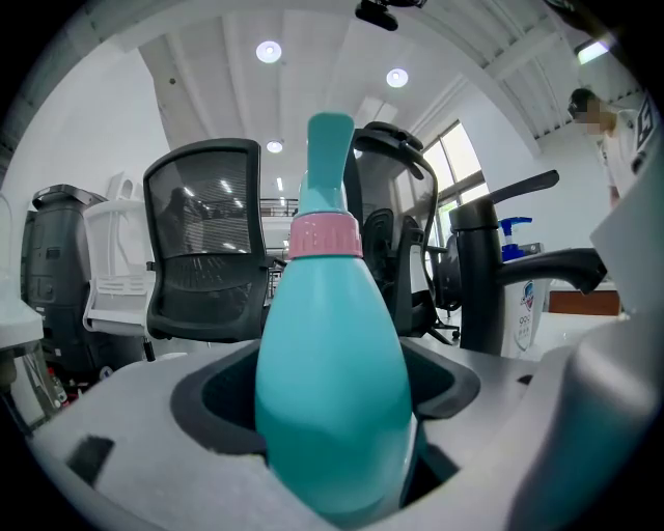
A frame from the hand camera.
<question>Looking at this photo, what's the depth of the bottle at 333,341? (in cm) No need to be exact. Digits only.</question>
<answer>7</answer>
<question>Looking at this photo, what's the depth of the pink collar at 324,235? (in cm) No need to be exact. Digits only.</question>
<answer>8</answer>
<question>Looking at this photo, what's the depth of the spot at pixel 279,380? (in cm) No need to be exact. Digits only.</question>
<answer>6</answer>
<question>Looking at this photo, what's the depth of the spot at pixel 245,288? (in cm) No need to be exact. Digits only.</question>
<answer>44</answer>
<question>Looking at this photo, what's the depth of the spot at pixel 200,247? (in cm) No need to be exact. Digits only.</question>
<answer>41</answer>
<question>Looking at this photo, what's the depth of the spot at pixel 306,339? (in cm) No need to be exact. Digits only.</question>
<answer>7</answer>
